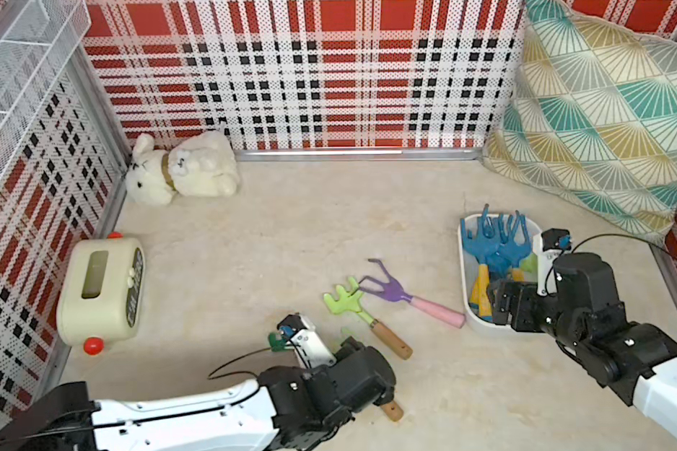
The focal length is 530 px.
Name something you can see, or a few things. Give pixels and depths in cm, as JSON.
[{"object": "cream toy clock radio", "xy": [101, 288], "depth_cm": 90.0}, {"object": "white plush bunny toy", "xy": [205, 164], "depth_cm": 106.7}, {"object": "teal yellow patterned pillow", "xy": [606, 122], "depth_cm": 93.6}]
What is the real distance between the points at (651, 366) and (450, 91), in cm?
76.3
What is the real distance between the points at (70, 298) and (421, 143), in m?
0.822
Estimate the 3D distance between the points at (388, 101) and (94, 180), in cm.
68.0
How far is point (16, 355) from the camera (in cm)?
88.8
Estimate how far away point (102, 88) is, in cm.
113.6
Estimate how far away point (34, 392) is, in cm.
93.3
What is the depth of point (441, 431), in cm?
85.6
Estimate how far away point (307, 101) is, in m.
1.189
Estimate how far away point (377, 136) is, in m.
1.278
